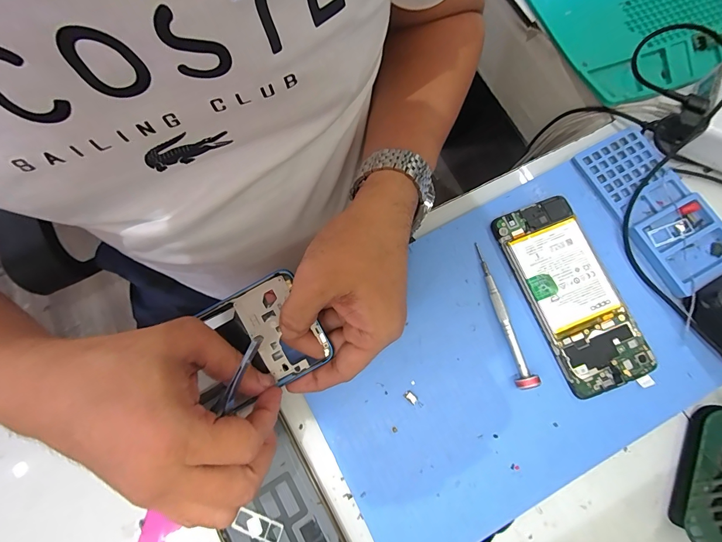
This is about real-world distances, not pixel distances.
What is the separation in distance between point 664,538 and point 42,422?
42.4cm

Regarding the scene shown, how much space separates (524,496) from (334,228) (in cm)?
24.9

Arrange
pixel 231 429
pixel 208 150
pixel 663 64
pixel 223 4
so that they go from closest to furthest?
pixel 223 4, pixel 231 429, pixel 208 150, pixel 663 64

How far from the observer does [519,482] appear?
270 mm

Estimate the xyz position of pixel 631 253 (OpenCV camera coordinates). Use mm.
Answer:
(234, -15, 306)

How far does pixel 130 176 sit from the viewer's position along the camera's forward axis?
0.227m

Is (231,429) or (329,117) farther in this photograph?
(329,117)

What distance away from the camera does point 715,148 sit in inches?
12.20

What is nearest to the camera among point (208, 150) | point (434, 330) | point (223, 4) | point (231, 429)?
point (223, 4)

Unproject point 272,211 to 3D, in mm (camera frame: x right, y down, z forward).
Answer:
(-75, -51, 298)

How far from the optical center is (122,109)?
7.24 inches

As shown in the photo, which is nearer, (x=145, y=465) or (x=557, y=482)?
(x=145, y=465)

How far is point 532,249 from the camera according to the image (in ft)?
0.977

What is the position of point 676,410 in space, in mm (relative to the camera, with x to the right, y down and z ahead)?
(253, 112, 284)

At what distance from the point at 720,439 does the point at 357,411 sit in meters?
0.260

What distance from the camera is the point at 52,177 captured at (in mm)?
207

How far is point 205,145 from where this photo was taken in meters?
0.227

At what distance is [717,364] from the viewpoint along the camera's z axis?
28.5 centimetres

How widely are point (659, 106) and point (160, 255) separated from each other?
18.61 inches

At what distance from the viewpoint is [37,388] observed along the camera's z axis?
0.185 m

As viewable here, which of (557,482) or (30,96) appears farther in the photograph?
(557,482)

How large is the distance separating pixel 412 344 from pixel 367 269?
0.342 feet

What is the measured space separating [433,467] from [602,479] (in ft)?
0.439
